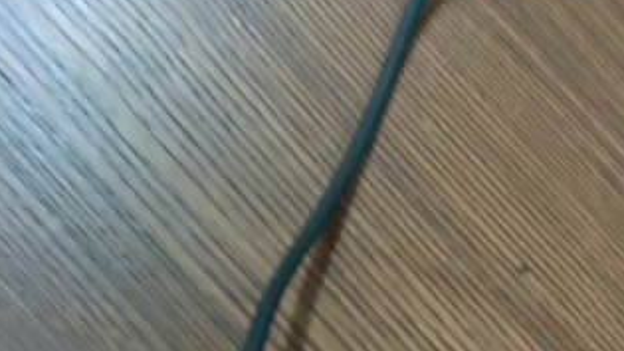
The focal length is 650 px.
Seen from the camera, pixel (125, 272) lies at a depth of 5.9 inches.
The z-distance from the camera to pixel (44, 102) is 6.3 inches.
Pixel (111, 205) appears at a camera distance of 6.1 inches.
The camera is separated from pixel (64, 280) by 5.9 inches.
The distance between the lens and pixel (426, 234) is 6.3 inches.
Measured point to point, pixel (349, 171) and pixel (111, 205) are 2.2 inches apart.
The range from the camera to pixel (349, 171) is 6.3 inches.
